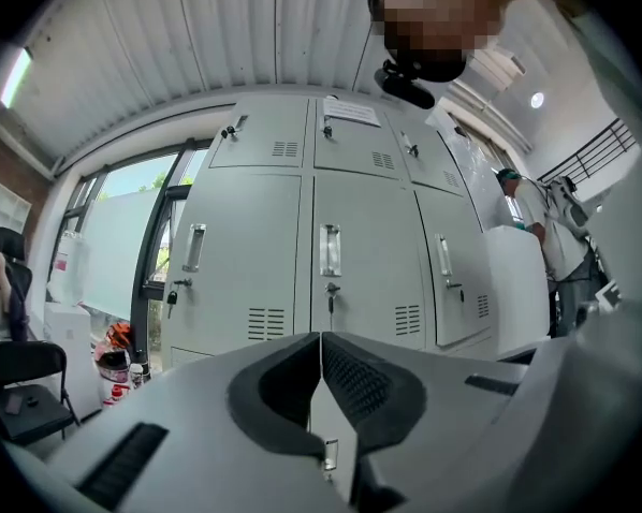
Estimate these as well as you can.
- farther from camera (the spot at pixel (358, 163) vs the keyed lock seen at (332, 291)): spot at pixel (358, 163)
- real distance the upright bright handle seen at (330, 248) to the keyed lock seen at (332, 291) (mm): 88
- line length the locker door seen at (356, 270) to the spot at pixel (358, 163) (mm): 305
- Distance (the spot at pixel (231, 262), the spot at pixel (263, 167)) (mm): 252
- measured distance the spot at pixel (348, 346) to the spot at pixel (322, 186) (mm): 369
